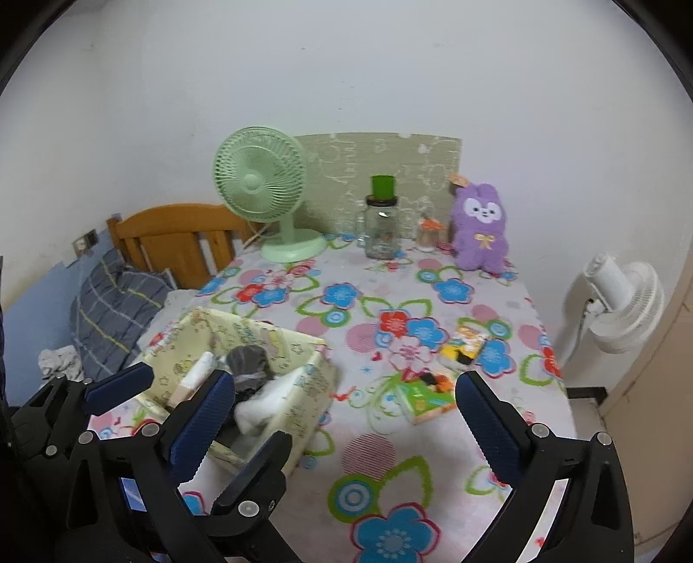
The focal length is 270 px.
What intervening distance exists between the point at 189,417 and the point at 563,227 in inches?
33.47

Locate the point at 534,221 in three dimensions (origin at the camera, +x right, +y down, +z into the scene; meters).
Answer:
(0.515, -0.204, 0.568)

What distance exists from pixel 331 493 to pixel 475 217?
0.573m

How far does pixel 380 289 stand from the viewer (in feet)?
1.671

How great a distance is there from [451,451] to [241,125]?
868 millimetres

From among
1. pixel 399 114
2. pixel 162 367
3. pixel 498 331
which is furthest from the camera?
pixel 399 114

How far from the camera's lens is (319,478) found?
233 mm

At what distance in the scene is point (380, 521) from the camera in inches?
7.47

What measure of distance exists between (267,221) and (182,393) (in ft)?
1.345

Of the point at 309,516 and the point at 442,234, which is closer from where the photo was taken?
the point at 309,516

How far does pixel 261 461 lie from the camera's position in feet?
0.267

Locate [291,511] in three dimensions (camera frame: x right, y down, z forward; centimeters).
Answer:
(-5.3, 21.6, 20.1)

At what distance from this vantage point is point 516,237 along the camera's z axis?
2.002 ft

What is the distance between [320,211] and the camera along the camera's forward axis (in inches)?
28.59

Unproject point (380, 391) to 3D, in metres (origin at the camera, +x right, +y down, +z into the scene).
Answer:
(0.047, 0.121, 0.325)

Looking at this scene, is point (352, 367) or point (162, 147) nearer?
point (352, 367)

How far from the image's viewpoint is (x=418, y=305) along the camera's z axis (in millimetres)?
464

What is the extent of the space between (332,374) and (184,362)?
19.9 cm

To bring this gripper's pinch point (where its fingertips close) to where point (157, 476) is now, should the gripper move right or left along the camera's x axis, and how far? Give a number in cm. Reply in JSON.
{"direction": "left", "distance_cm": 5.0}

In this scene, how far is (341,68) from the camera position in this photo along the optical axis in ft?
1.560

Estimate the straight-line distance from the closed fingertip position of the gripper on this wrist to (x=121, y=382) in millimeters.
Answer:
135

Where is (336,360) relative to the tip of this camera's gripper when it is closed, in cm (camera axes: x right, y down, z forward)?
(-1.2, 5.4, 24.2)

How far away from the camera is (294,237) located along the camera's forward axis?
660 millimetres

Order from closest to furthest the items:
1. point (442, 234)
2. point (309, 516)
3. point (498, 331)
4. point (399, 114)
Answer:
point (309, 516) → point (498, 331) → point (399, 114) → point (442, 234)

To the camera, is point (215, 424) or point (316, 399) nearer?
point (215, 424)

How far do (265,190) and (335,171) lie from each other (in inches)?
9.62

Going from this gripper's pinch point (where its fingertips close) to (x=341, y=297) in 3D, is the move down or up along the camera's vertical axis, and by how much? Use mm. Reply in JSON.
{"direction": "up", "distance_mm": 35}
